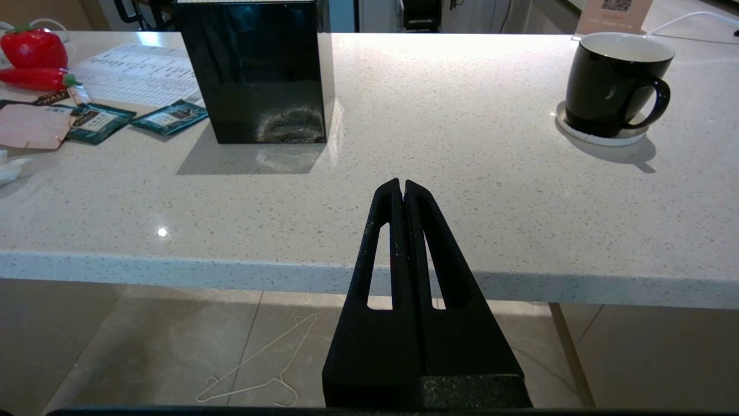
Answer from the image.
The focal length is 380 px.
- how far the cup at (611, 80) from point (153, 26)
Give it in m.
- Around 1.465 m
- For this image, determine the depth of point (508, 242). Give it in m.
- Around 0.332 m
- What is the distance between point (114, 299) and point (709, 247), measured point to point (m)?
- Around 1.612 m
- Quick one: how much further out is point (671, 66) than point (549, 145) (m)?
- Around 0.161 m
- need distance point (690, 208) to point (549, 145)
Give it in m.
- Around 0.150 m
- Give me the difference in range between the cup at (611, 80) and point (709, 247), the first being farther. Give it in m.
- Around 0.077 m
